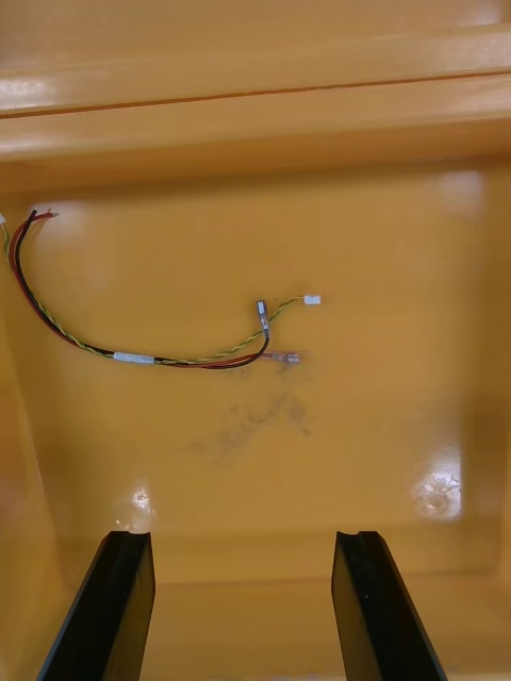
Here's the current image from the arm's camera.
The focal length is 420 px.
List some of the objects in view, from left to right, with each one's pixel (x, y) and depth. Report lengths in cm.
- yellow plastic bin: [198, 162], 18.5 cm
- wire harness: [228, 359], 24.7 cm

